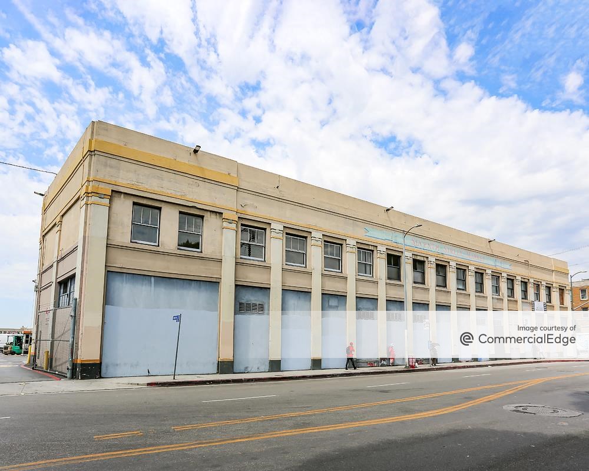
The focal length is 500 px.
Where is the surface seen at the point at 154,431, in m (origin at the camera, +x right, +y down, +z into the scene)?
(-2.51, 3.51, 8.98)

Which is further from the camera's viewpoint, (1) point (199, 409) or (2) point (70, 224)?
(2) point (70, 224)

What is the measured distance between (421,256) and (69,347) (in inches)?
986

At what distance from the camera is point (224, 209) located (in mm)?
24828

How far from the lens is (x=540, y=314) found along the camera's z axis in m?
49.8

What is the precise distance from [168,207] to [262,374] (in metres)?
9.17

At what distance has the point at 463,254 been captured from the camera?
41219 mm

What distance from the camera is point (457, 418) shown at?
35.8 ft

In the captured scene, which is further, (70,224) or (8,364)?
(8,364)

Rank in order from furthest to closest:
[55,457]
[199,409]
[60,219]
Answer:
[60,219] → [199,409] → [55,457]

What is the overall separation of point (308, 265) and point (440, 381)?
34.0 ft

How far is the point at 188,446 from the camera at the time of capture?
7.81 metres

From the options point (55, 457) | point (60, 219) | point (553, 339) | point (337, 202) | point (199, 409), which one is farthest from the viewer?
point (553, 339)

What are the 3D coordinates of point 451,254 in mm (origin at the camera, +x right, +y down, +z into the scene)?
(12491, 1476, 39875)

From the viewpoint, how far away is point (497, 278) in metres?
45.5

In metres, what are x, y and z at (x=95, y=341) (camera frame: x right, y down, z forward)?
(-7.95, 4.21, 19.97)

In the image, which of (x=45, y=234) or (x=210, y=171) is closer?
(x=210, y=171)

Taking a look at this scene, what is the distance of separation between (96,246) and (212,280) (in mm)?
5665

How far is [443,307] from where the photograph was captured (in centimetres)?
3844

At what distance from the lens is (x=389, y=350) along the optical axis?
32188mm

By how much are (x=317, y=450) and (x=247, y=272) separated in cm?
1802

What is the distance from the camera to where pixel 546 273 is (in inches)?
2078

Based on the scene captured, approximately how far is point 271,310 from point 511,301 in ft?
96.1
